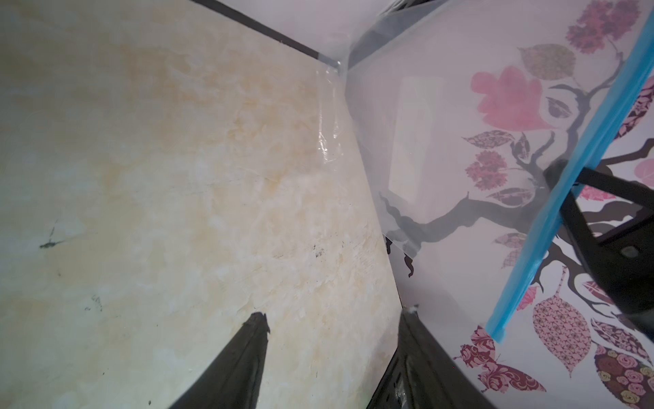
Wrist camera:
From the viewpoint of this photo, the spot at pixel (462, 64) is 53 centimeters away.
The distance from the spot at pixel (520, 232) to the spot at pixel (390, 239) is 31 centimeters.
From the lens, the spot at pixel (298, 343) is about 35 centimeters away.
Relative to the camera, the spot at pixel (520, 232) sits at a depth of 51 centimeters.
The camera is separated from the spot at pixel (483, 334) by 59 centimeters.
